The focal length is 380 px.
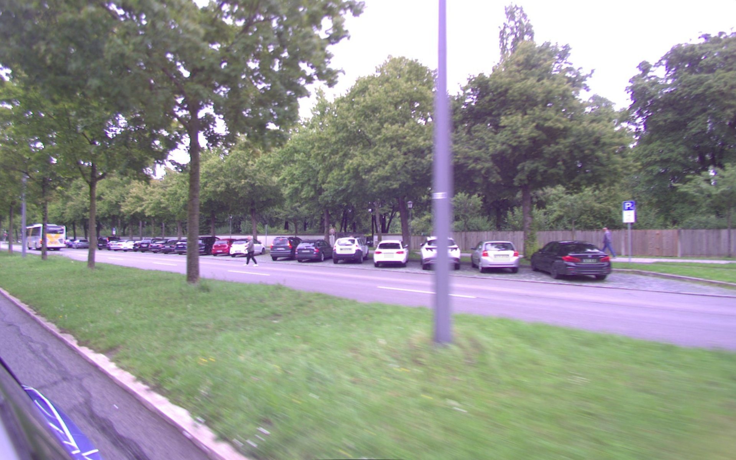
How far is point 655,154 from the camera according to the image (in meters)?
28.8

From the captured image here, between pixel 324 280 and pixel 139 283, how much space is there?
597 cm

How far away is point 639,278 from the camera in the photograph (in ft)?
48.2

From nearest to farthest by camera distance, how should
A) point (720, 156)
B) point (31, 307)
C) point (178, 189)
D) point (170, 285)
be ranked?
point (31, 307) → point (170, 285) → point (720, 156) → point (178, 189)

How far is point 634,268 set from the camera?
16649 millimetres

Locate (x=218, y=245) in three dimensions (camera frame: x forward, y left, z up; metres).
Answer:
(33.60, 12.66, -1.46)

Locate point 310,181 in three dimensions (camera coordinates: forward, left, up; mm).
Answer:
(28805, 3889, 3477)

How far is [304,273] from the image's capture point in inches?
676

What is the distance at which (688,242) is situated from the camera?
975 inches

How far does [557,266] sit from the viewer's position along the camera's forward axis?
15.3 meters

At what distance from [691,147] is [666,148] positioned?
1.61 meters

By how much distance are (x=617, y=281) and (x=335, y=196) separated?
55.1 ft

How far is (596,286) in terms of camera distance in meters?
12.6

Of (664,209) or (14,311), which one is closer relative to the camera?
(14,311)

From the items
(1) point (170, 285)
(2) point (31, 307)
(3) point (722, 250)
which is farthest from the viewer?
(3) point (722, 250)

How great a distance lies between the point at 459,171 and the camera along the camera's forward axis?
65.6 ft

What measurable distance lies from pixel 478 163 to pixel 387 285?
9.50 metres

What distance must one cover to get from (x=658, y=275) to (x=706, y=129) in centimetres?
1757

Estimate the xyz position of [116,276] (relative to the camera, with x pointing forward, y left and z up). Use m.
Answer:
(12.23, 7.85, -1.49)

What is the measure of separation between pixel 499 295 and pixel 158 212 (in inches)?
1837

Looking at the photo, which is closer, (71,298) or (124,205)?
(71,298)

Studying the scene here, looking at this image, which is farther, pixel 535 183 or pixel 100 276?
pixel 535 183

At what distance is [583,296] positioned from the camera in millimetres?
10123
